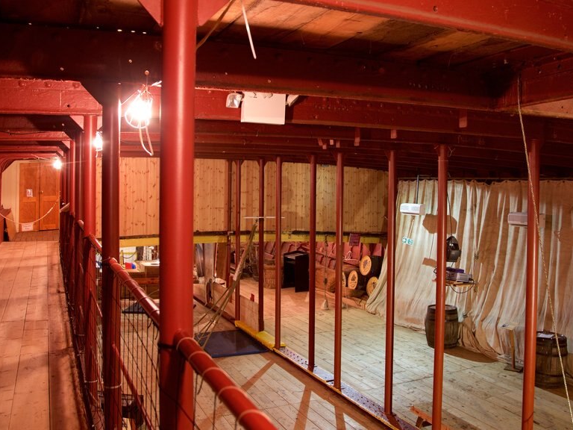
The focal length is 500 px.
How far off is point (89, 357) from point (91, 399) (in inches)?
10.5

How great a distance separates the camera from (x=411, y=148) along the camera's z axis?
6.96 m

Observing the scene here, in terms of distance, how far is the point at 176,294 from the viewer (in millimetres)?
1577

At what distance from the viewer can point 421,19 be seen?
178 centimetres

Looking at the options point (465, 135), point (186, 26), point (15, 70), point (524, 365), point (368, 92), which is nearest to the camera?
point (186, 26)

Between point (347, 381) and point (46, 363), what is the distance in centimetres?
517

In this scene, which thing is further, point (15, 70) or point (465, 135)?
point (465, 135)

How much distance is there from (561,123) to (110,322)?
4453 millimetres

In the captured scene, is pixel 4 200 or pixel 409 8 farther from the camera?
pixel 4 200

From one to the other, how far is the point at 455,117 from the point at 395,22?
2.31 m

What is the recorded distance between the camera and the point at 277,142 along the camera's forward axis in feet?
22.8

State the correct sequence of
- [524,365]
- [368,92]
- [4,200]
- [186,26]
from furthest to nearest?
[4,200], [524,365], [368,92], [186,26]

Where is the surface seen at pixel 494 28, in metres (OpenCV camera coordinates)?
(0.81, -0.72, 1.91)

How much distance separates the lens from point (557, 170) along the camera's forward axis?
884cm

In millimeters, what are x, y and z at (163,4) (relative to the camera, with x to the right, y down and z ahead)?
(-382, -655, 1580)

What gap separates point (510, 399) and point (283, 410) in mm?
3390

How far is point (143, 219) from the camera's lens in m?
11.7

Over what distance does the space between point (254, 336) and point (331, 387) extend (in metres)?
3.11

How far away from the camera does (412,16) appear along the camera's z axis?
1.77 meters

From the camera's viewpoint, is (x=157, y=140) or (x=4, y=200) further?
(x=4, y=200)

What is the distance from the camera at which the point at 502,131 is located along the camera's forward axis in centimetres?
481

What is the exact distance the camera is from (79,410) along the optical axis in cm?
312

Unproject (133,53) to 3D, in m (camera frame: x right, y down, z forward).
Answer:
(-0.83, -0.87, 2.75)
